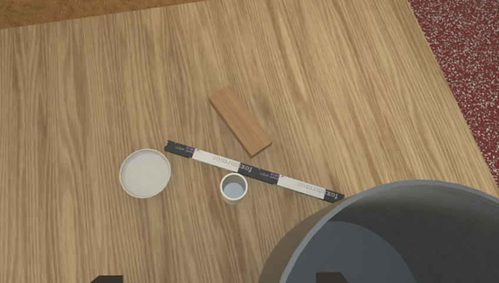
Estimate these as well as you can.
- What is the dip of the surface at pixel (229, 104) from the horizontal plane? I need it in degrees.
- ~0°
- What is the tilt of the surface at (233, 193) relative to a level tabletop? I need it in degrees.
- ~0°
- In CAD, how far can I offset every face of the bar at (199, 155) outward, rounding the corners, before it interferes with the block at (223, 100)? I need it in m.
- ~0.010 metres
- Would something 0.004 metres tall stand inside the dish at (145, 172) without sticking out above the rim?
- yes
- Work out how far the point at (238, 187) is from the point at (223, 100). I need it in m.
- ~0.117 metres
